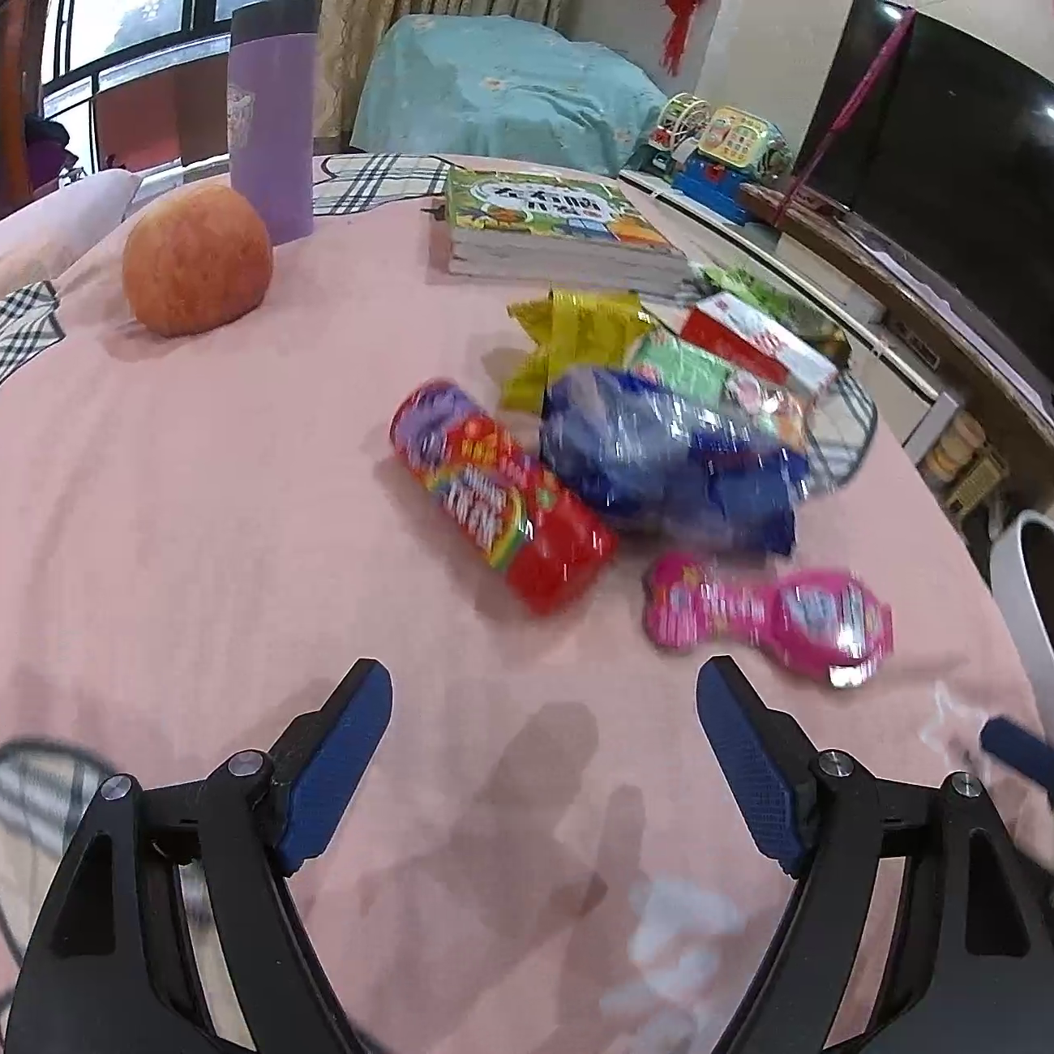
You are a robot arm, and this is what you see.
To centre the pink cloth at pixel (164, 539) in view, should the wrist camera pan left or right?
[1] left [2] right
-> [1]
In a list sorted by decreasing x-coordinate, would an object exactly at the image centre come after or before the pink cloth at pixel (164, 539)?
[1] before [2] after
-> [1]
